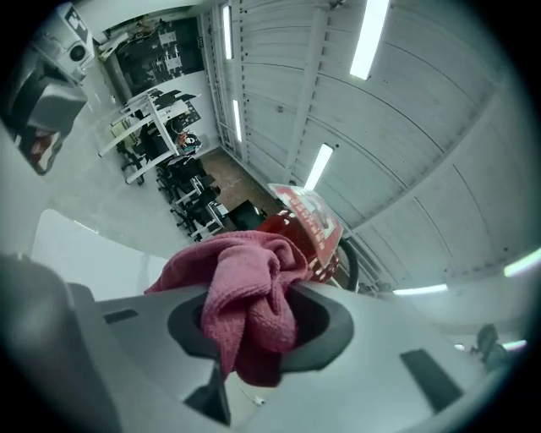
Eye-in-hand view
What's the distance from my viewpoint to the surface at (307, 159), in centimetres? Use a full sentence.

The surface at (307, 159) has a depth from the camera of 261.5 centimetres.

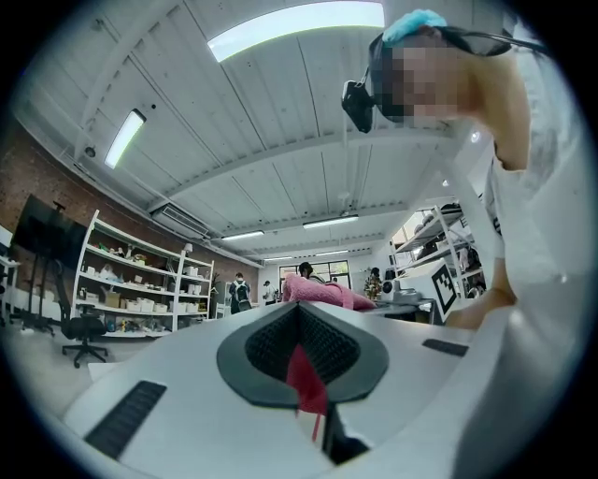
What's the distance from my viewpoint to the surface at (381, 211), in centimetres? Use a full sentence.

The surface at (381, 211) has a depth from the camera of 314.2 centimetres.

